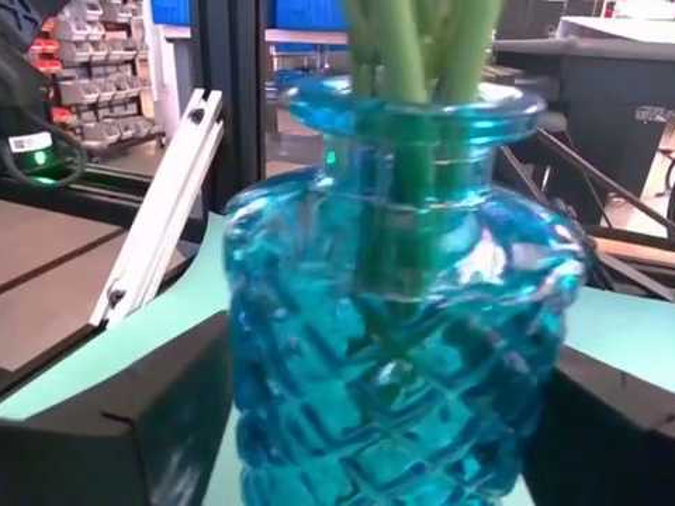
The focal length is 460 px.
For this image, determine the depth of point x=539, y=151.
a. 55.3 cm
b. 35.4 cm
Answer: a
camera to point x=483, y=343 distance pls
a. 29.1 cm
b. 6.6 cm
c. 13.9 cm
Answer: b
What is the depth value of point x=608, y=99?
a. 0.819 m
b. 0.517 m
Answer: b
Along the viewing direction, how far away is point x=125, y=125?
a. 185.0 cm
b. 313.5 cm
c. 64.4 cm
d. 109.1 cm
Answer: b
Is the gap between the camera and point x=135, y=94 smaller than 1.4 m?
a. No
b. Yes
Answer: a
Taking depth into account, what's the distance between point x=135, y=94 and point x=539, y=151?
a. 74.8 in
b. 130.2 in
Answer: b
